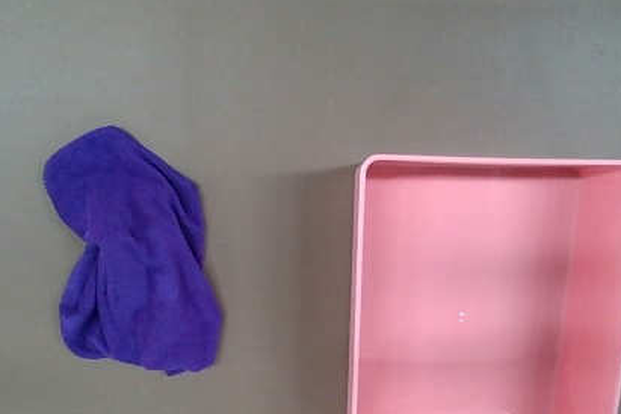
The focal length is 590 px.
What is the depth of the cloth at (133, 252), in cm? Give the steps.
Actual span ≈ 22.1 cm
Opposite edges: (119, 128), (146, 367)
Apparent span = √((146 - 119)² + (367 - 128)²) = 241 px
Depth = focal length · actual span / apparent span = 590 · 22.1 / 241 = 54.1 cm
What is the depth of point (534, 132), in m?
0.550
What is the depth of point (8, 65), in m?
0.509
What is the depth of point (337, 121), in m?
0.538
